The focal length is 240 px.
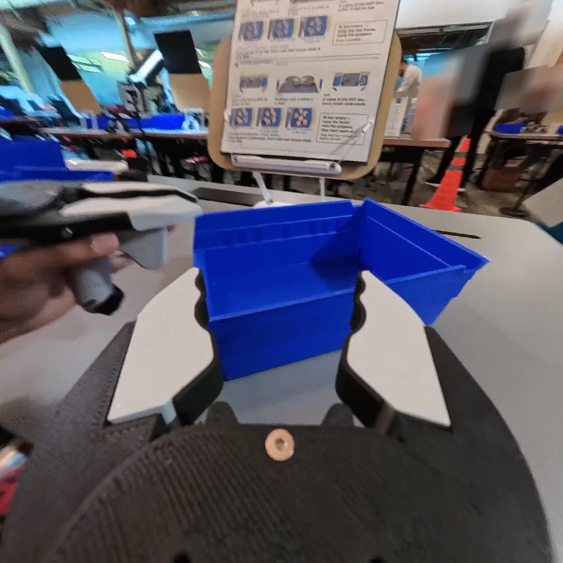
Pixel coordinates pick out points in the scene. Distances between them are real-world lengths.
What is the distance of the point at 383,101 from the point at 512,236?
1.370 ft

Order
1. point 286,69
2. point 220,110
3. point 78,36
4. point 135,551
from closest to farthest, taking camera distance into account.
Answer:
point 135,551 < point 286,69 < point 220,110 < point 78,36

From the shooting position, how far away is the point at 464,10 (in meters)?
4.861

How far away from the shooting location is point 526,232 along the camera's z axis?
54.3 centimetres

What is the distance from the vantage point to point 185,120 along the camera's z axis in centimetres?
202.9

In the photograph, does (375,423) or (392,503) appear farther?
(375,423)

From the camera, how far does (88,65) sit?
189.35 inches

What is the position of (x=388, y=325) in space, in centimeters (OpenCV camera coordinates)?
(4.0, 1.6, 8.9)

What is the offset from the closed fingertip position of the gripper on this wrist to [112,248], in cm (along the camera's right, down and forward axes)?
(-12.6, -1.8, 3.0)

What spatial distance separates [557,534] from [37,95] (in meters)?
7.383

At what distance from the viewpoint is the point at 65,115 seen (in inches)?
167.57

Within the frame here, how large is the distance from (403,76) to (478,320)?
12.115 feet

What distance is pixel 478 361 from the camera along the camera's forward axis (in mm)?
261

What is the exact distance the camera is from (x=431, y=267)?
11.59 inches

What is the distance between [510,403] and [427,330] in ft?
0.775

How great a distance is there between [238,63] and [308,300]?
50.5 cm

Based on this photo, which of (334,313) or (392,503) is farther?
(334,313)

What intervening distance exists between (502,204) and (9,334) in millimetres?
4132

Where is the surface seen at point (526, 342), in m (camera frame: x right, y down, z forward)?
(0.295, 0.073, 0.285)

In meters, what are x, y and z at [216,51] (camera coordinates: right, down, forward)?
(-0.126, -0.445, 0.458)

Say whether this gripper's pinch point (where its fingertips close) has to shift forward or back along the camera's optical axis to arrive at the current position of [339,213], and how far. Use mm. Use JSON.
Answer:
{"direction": "forward", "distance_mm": 248}

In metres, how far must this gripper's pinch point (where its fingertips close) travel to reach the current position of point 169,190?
0.152

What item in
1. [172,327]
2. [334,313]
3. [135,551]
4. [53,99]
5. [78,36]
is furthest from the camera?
[78,36]

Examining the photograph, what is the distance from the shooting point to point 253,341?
0.665ft

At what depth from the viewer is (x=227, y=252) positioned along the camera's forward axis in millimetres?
366

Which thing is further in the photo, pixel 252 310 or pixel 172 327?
pixel 252 310

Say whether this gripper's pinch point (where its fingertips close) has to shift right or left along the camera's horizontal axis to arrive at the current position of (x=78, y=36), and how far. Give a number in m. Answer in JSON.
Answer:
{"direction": "left", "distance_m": 4.180}
